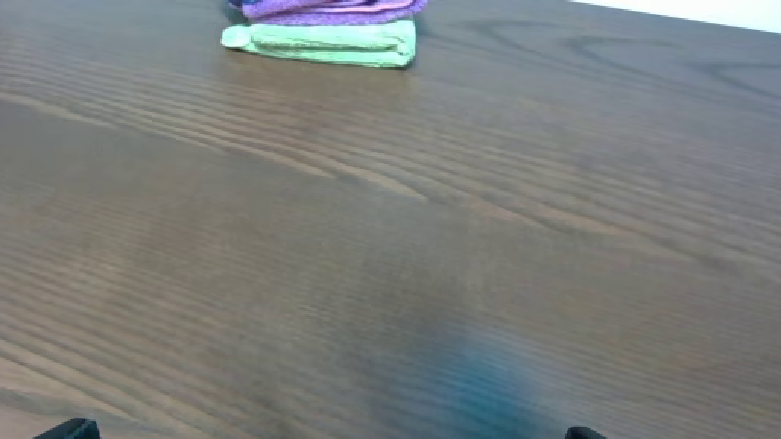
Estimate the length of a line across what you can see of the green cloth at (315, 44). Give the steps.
True size ≈ 15.7 cm
Endpoints: (222, 44), (415, 44)
Apparent size = 415 − 222 = 193 px
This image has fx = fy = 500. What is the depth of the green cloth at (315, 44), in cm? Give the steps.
Distance from the camera = focal length × true size / apparent size = 500 × 15.7 / 193 = 40.7 cm
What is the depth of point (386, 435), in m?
0.213
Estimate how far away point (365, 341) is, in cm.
24.2
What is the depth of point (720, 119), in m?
0.373
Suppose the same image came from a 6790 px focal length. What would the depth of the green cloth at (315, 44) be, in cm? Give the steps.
Distance from the camera = focal length × true size / apparent size = 6790 × 15.7 / 193 = 552.3 cm
